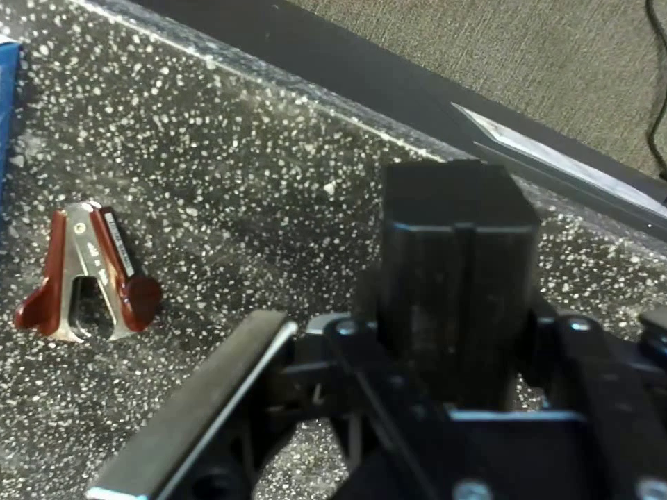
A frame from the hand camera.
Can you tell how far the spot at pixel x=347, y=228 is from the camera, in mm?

224 mm, roughly.

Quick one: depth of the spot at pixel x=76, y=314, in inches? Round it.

That's 9 in.

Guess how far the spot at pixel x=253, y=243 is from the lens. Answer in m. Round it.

Its depth is about 0.23 m.

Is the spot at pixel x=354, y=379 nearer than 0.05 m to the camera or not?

Nope

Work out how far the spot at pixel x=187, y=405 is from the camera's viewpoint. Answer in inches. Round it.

Around 4 in.

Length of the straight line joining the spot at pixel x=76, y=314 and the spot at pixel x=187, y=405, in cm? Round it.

It's about 17 cm.

